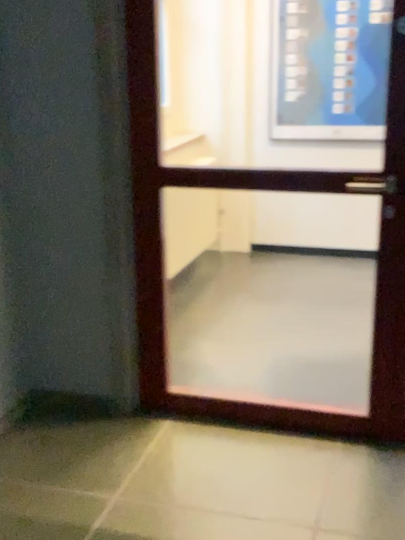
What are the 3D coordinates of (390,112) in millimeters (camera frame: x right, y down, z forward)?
(681, -572, 3007)

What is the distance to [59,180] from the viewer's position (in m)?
3.41

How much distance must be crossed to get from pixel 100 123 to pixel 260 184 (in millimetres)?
690

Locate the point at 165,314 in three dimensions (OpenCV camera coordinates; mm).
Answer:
(-213, 255, 4727)

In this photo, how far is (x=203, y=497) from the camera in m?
2.95

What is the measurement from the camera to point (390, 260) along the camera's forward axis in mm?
3126

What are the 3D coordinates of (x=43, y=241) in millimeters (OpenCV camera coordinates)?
(-679, -121, 3491)

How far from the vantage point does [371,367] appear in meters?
3.23

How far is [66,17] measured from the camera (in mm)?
3208

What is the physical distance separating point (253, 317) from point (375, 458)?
5.80 feet

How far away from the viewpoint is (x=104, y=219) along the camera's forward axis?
3387mm

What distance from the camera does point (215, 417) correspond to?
11.5 ft

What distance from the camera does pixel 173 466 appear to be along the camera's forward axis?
317 cm

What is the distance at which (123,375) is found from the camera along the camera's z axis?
11.6ft
